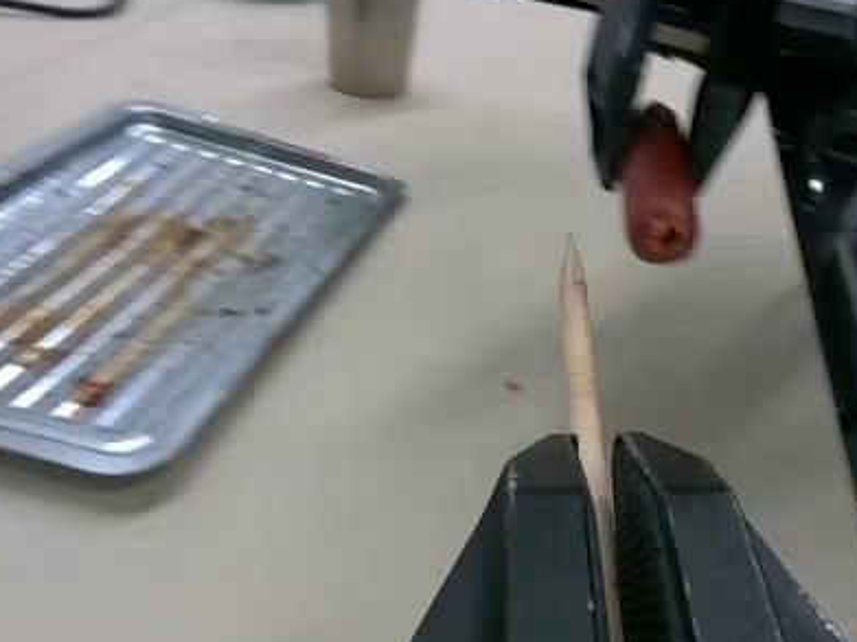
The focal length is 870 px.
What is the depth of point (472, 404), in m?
0.29
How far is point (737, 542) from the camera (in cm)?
7.2
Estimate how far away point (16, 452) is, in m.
0.23
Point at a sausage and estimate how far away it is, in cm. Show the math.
Location: (656, 211)
Endpoints: (621, 188), (696, 180)
Size in the image = sqrt((696 - 621)^2 + (188 - 180)^2) = 75 px
Real size: about 1.9 cm
Depth = focal length * real size / size in the image = 870 * 1.9 / 75 = 22.0 cm
